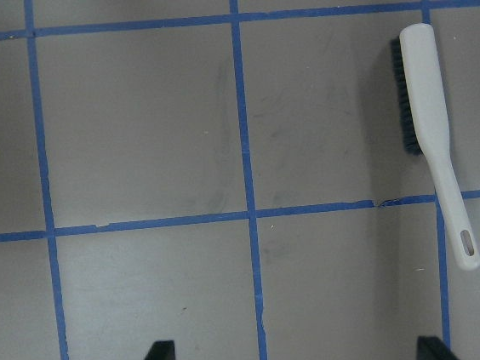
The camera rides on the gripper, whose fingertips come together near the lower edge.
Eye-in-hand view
Does the handle at <460, 234> lie left or right of the jaws? Answer in a sentence.
With respect to the fingers, the handle at <460, 234> is located on the right.
What is the depth gap between the gripper fingertips and the handle at <460, 234>, along the approach direction only in metres? Answer in a sentence.
In the gripper's forward direction, the gap from the tips to the handle at <460, 234> measures 0.263 m.
